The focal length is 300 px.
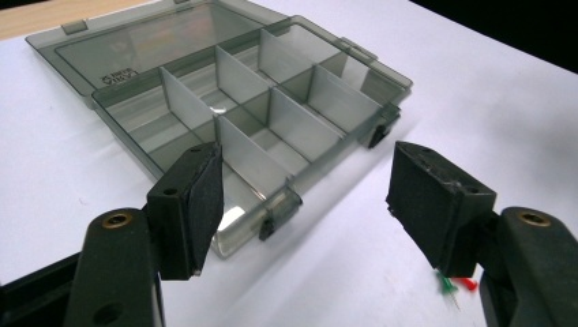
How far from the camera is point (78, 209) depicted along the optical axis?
0.178m

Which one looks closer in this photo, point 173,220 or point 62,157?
point 173,220

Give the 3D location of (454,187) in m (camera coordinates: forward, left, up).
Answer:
(0.076, -0.043, -0.006)

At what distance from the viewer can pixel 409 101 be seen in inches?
11.52

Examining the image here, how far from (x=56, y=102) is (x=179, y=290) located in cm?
18.1

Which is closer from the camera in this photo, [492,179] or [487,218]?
[487,218]

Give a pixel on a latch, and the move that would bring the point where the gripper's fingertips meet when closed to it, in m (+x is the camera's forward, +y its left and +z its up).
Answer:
(280, 211), offset (0.051, 0.015, -0.024)

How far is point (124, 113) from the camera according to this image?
0.213m

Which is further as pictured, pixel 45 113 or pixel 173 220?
pixel 45 113

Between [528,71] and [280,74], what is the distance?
0.325 m

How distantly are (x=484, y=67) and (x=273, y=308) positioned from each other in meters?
0.372

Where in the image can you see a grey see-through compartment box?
[225, 87]

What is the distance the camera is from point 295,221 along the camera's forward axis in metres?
0.194

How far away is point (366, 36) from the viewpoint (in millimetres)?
362

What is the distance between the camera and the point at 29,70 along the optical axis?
0.245m

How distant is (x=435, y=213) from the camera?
0.081 meters

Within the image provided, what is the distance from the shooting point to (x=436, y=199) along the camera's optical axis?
8.0 centimetres

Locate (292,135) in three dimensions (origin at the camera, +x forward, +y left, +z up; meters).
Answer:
(0.222, -0.002, 0.021)

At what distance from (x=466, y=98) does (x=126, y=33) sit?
0.352 meters
